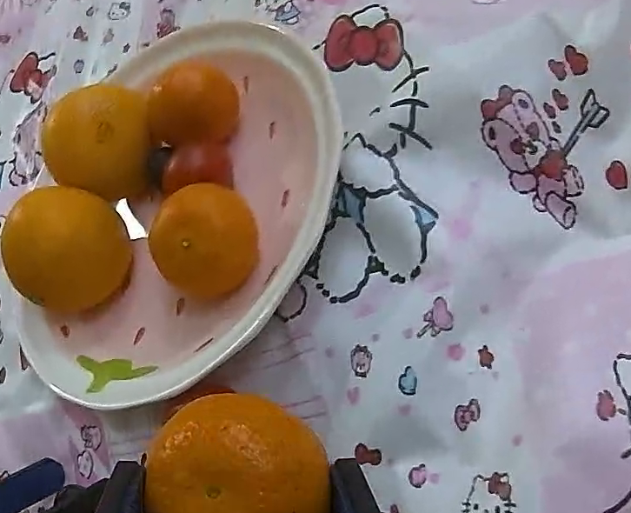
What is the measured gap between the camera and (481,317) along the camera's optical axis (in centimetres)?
17.0

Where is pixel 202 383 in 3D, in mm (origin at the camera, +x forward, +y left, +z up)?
(204, 44, -50)

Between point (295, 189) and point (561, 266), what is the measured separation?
10.9 cm

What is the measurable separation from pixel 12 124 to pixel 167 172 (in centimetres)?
19.6

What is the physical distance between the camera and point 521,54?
0.18m

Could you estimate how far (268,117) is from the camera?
246mm

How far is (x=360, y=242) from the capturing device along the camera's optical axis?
0.20m

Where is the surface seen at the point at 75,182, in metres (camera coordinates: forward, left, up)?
(0.241, 0.115, 0.039)

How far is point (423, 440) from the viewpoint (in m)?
0.16

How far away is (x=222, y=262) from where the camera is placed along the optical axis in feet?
0.66

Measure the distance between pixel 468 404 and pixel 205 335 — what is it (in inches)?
4.27

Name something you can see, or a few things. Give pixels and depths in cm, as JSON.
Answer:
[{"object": "pink plate", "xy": [302, 231], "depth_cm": 19.1}]

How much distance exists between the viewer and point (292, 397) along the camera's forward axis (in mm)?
190

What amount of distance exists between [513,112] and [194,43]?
0.547 feet

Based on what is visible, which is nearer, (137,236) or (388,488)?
(388,488)

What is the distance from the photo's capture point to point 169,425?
0.11 meters

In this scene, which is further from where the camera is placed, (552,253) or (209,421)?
(552,253)

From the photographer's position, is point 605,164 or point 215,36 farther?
point 215,36
